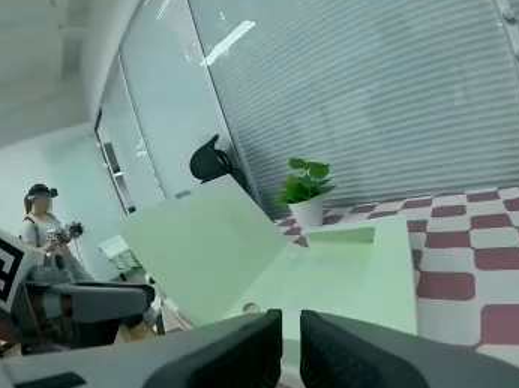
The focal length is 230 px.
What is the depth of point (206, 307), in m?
0.33
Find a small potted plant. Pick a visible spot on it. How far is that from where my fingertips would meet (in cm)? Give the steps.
Where the fingertips would meet: at (274, 305), depth ≈ 10.7 cm
Small potted plant: at (305, 189), depth ≈ 67.8 cm
Forward = object depth - fingertip depth = 67.8 - 10.7 = 57.1 cm
Right of the fingertips ≈ 5.7 cm
Down from the fingertips ≈ -8.2 cm
Distance = √(forward² + right² + down²) = √(57.1² + 5.7² + (-8.2)²) = 58.0 cm
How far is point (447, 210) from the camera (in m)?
0.50
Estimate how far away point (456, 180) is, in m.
0.58
